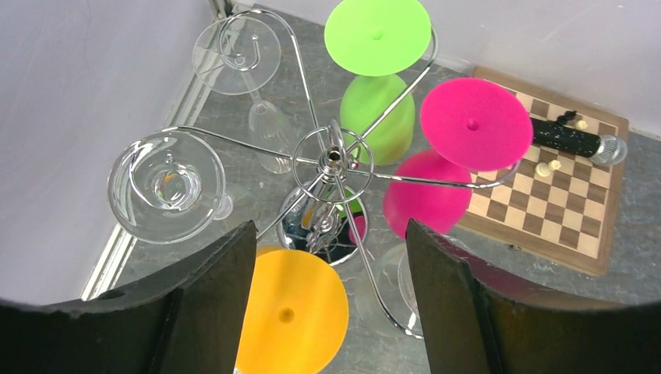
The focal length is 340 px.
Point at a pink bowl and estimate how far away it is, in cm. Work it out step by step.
Location: (475, 124)
Endpoints: (425, 98), (527, 150)
Apparent size = √((527 − 425)² + (150 − 98)²) = 114 px
True size ≈ 7.5 cm
Distance = focal length × true size ÷ apparent size = 340 × 7.5 ÷ 114 = 22.4 cm
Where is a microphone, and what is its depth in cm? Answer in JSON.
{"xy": [602, 148], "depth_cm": 52.9}
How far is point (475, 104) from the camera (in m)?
0.236
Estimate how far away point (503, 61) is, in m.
0.587
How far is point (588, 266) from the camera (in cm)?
52.8
